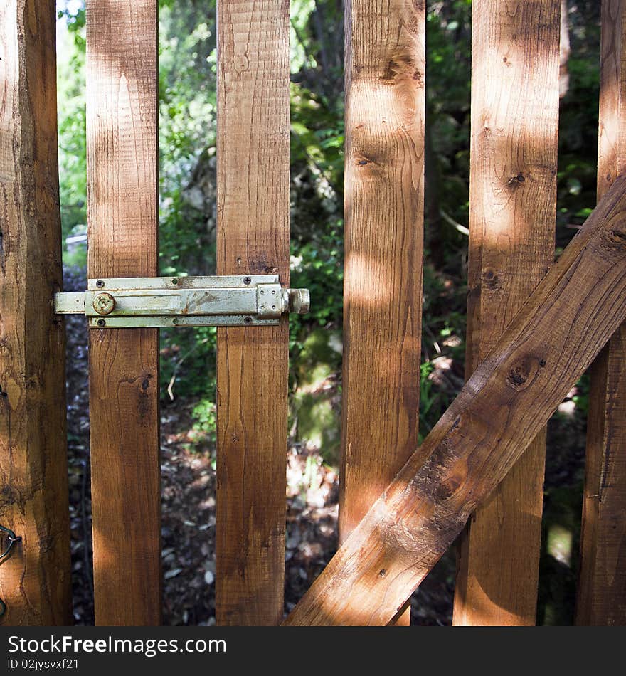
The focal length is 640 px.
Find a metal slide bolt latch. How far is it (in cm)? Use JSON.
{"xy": [184, 300], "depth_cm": 62.6}
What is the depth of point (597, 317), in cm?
61.8
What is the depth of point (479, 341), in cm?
63.5
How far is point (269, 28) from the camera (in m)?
0.62
